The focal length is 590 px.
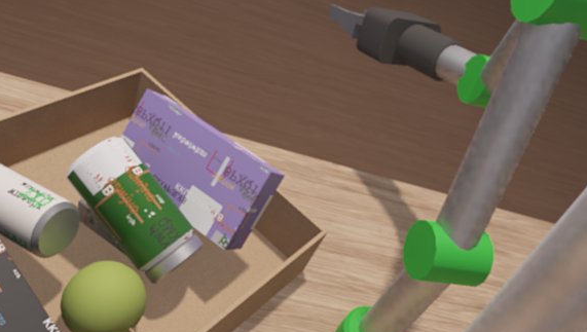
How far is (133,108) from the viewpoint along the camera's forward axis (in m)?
0.745

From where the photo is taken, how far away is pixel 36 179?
2.081 ft

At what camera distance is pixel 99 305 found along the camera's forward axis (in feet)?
1.591

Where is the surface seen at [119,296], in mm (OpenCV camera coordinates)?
(-148, 111, 494)

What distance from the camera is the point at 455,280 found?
0.500 metres

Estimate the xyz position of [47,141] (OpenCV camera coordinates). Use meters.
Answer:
(-0.274, -0.027, 0.657)

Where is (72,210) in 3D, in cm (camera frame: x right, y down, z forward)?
(-19.0, 3.8, 50.2)

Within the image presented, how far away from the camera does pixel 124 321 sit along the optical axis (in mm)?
498

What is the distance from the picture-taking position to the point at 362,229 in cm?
76.1

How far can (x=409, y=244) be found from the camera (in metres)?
0.523

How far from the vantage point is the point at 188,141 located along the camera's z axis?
591mm

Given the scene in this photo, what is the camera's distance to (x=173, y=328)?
56.7 centimetres
